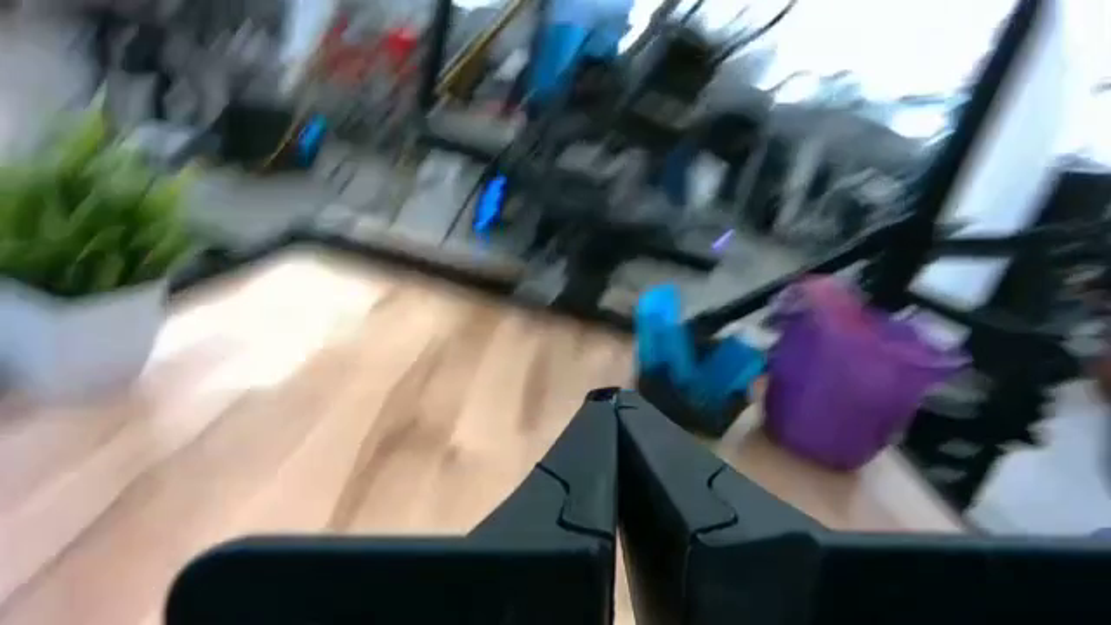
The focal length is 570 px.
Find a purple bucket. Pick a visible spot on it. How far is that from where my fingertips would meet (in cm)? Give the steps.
Where the fingertips would meet: pixel (612, 416), depth ≈ 11.0 cm
Purple bucket: pixel (854, 367), depth ≈ 47.3 cm
Forward = object depth - fingertip depth = 47.3 - 11.0 = 36.3 cm
Right of the fingertips ≈ 23.8 cm
Down from the fingertips ≈ 2.3 cm
Straight-line distance = sqrt(forward^2 + right^2 + down^2) = sqrt(36.3^2 + 23.8^2 + 2.3^2) = 43.5 cm
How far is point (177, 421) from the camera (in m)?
0.346
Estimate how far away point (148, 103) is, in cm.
352.1
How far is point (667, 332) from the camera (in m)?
0.494
